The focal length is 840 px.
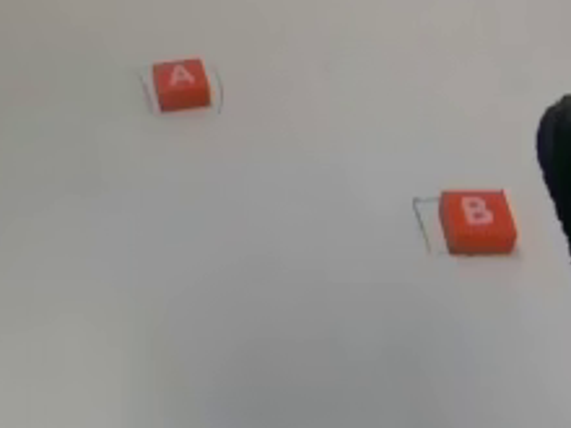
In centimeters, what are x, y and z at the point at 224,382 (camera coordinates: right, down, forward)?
(-2.8, 7.2, 36.8)

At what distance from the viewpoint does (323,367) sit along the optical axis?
1.237 feet

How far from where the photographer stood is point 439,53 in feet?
1.768

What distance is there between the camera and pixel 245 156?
466 millimetres

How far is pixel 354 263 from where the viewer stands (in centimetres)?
41.8

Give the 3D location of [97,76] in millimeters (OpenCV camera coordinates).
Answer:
(-118, -86, 512)

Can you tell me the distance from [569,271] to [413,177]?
0.291 ft

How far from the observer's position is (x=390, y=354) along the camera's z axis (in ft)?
1.263

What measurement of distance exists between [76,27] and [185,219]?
194 mm

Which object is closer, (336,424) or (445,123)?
(336,424)

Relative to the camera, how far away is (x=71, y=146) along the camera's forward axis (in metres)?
0.467

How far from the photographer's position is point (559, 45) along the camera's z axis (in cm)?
54.6

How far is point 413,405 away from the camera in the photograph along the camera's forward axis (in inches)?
14.46

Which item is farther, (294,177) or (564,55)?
(564,55)

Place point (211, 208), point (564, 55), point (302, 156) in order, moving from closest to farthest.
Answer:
point (211, 208), point (302, 156), point (564, 55)

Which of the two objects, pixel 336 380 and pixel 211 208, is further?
pixel 211 208

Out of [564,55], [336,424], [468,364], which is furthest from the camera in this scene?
[564,55]

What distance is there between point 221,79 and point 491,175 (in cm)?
16.7

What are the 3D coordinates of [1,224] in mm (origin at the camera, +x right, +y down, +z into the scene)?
(-149, 6, 423)

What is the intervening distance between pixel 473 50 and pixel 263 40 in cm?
13.1

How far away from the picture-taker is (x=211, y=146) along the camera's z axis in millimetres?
472

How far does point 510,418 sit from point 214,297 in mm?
135

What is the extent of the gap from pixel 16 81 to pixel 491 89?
0.289 m
